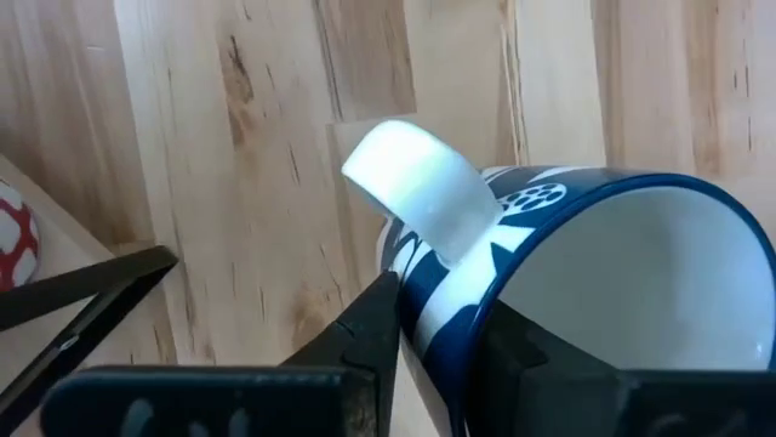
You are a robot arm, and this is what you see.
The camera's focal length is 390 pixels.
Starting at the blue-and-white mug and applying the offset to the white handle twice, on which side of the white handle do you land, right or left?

Left.

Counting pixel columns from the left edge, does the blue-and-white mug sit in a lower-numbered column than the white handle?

No.

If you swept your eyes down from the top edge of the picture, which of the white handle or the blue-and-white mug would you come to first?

The white handle.

